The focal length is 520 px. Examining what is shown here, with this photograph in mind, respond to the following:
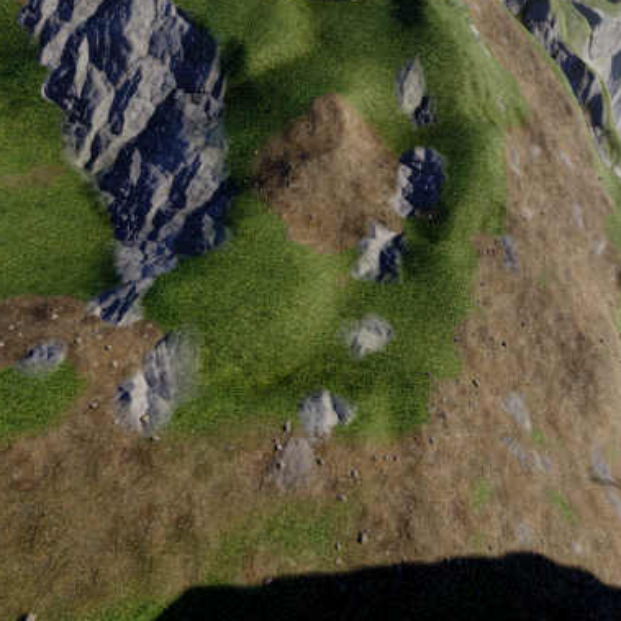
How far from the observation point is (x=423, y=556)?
18.2 metres

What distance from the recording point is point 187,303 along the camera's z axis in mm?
23596

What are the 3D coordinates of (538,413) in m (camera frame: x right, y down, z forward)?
(11.28, 5.08, 24.86)

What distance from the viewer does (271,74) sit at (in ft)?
106

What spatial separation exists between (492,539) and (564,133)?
31.3m

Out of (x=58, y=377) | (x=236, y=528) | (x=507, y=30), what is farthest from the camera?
(x=507, y=30)

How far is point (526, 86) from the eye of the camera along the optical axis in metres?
38.8

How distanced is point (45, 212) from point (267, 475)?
18853 millimetres

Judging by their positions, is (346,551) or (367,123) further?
(367,123)

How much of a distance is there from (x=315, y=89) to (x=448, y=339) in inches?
685

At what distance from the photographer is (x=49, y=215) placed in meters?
28.4

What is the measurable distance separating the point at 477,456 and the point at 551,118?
94.1 ft

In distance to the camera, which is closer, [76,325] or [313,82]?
[76,325]

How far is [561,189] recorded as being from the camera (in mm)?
34228

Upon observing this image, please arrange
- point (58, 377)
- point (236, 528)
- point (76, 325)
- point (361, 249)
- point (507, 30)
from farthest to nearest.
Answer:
point (507, 30)
point (361, 249)
point (76, 325)
point (58, 377)
point (236, 528)

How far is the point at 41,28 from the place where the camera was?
32.8m

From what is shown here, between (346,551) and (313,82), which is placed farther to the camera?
(313,82)

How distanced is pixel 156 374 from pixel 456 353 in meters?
13.7

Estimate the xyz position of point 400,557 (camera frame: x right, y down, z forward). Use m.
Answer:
(3.19, 8.57, 18.01)

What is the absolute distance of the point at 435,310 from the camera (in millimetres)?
26338

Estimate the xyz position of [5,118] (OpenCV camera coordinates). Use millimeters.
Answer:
(-17033, -10867, 31491)

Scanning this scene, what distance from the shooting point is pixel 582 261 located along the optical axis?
31.7 metres

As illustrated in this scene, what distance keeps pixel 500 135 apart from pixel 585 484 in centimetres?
2256
